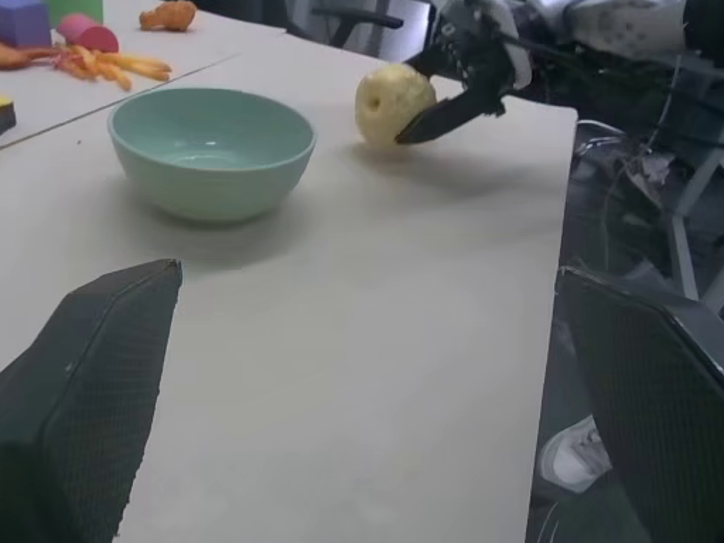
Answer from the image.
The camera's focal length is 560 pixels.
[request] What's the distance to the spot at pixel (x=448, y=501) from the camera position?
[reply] approx. 234 millimetres
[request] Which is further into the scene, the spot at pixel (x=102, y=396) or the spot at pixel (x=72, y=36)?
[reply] the spot at pixel (x=72, y=36)
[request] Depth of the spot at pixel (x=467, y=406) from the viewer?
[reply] approx. 277 millimetres
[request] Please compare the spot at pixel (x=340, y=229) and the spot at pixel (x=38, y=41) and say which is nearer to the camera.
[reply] the spot at pixel (x=340, y=229)
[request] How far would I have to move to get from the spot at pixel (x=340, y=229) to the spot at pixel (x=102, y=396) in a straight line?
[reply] approx. 310 millimetres
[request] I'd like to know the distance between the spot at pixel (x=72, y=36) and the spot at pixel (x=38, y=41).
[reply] approx. 33 millimetres
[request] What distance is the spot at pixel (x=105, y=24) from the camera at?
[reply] approx. 684 millimetres
